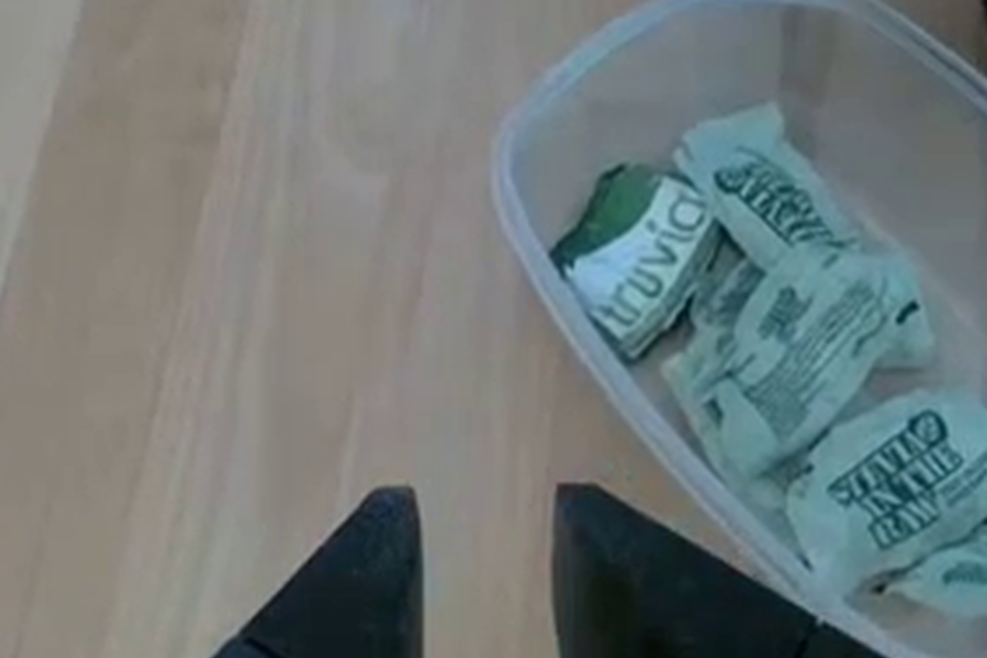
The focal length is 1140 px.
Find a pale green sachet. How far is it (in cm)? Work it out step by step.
Position in the image: (908, 474)
Endpoints: (869, 413), (936, 548)
Apparent size = sqrt((936 - 869)^2 + (548 - 413)^2) = 151 px
Actual size ≈ 3.1 cm
Depth = focal length * actual size / apparent size = 1140 * 3.1 / 151 = 23.4 cm
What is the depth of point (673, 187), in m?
0.269
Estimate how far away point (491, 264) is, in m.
0.273
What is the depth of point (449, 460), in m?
0.258
